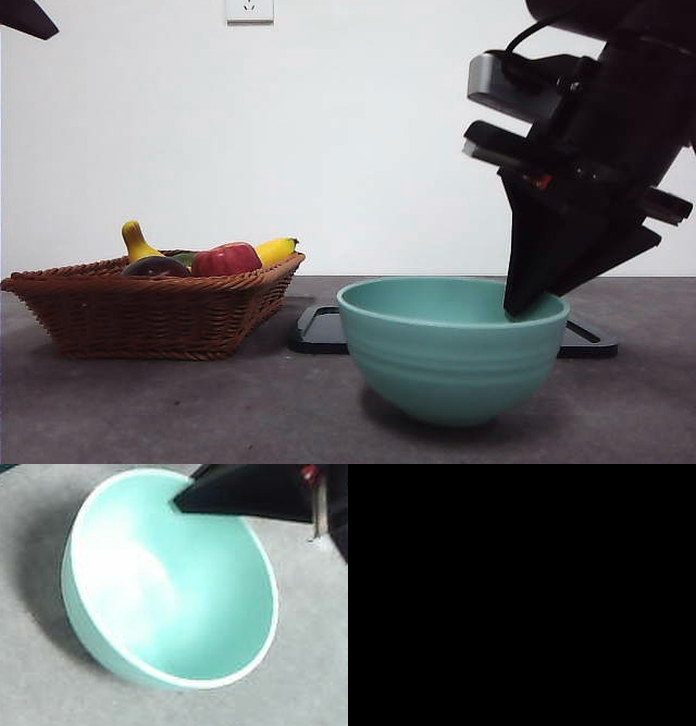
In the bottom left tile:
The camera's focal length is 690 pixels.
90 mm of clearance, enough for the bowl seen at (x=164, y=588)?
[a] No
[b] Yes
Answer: a
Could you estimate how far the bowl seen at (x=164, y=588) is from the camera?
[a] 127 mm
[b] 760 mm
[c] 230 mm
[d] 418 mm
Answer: d
